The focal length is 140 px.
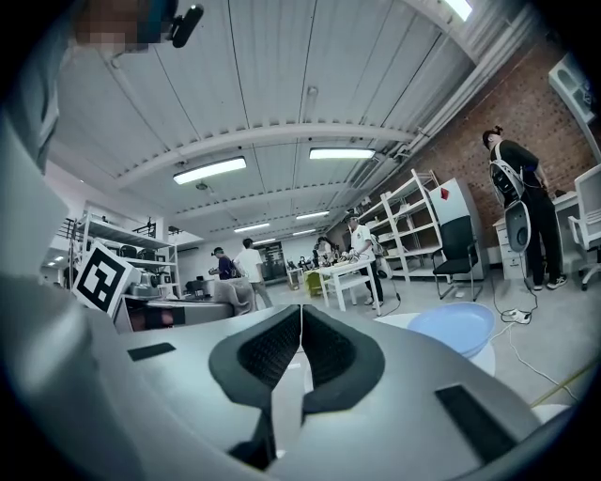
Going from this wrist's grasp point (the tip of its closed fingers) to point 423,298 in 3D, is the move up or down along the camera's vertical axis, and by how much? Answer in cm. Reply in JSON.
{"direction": "down", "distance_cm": 84.6}

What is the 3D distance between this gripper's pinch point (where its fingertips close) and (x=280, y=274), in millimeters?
5029

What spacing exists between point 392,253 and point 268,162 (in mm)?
3243

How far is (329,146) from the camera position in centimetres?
238.1

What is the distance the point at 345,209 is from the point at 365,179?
169.2cm

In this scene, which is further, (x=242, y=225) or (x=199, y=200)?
(x=242, y=225)

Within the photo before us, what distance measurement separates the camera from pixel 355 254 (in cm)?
209.5

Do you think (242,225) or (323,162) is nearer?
(323,162)

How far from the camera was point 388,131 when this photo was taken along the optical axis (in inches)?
79.20

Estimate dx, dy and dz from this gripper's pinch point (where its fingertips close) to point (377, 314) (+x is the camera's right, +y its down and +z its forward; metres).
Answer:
(1.028, 1.037, 1.571)

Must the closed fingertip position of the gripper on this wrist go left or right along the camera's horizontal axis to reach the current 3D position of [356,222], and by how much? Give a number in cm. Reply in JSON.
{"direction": "right", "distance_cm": 88.5}

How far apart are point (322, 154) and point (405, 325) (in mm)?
2303

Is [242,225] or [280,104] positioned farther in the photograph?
[242,225]

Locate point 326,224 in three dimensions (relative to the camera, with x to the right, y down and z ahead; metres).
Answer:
(0.846, -0.354, 5.012)

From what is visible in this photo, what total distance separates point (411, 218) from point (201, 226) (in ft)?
20.049

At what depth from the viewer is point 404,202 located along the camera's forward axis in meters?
2.889

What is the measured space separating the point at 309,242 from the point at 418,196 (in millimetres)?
3456

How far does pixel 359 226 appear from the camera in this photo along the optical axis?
2.141 metres

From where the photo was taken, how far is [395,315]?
0.476 meters

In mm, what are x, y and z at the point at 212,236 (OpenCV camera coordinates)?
(-3164, 49, 4531)

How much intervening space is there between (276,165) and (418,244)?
346.1cm

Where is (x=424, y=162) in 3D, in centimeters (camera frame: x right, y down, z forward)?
(243.7, -145.2, 213.1)

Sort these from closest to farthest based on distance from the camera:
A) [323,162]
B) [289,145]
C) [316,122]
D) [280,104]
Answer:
[280,104], [316,122], [289,145], [323,162]

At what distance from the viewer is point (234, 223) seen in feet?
15.432

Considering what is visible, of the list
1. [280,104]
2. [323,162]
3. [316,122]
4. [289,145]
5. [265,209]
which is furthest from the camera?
[265,209]

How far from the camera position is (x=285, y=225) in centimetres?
495.2

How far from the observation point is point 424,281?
2.100 metres
